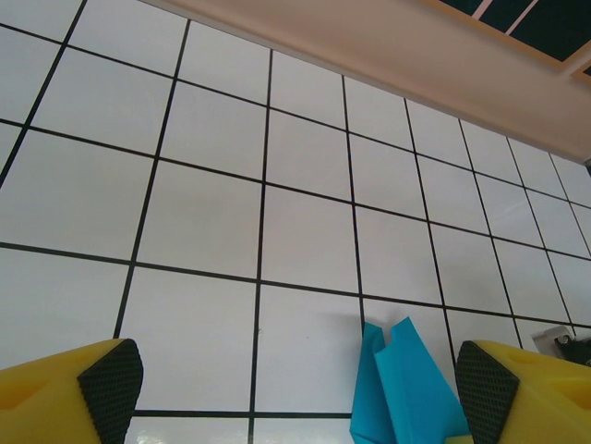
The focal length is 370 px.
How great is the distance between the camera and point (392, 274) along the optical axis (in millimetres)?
367

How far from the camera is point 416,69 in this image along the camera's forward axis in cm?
51.8

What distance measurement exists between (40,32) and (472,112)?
22.28 inches

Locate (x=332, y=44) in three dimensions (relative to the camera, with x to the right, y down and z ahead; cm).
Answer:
(5.2, -23.6, 48.0)

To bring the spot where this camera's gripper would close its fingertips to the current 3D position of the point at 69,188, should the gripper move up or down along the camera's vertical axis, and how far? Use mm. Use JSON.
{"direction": "up", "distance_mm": 62}

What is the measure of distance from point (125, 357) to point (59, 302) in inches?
7.81

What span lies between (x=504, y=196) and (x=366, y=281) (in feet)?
0.946

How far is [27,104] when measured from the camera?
0.972ft

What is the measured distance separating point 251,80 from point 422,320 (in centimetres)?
31.4

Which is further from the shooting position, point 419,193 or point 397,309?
point 419,193

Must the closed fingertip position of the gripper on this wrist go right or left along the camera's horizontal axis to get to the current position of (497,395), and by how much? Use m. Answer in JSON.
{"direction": "right", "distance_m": 0.041}

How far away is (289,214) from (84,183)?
175 mm

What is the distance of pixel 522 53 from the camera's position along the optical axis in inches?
19.51

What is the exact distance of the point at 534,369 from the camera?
0.072m

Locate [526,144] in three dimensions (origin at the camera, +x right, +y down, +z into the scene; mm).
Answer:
(384, -131, 596)

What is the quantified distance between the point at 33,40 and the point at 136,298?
256 millimetres

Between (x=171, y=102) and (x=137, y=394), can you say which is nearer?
(x=137, y=394)

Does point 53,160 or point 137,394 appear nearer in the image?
point 137,394

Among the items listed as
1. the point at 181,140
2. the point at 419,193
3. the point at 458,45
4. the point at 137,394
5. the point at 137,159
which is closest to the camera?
the point at 137,394

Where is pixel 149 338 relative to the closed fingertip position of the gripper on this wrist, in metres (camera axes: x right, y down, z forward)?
(-0.103, 0.046, 0.163)

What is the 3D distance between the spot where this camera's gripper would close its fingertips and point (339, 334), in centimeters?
23.3

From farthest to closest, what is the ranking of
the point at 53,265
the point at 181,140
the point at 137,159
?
the point at 181,140 > the point at 137,159 > the point at 53,265

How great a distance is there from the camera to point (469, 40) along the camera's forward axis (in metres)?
0.479

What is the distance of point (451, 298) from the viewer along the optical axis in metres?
0.383

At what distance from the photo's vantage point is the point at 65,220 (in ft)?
0.881

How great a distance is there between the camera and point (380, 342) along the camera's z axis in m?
0.326

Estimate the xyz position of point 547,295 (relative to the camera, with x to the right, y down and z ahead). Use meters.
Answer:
(0.313, 0.088, 0.447)
